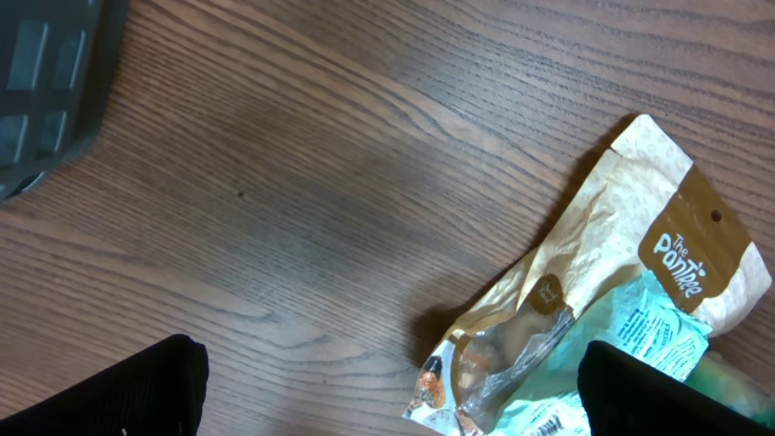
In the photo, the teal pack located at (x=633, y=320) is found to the right of the gripper.
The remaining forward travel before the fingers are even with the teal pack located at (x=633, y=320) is 3.4 inches.
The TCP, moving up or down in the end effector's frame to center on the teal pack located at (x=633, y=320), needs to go 2.4 inches down.
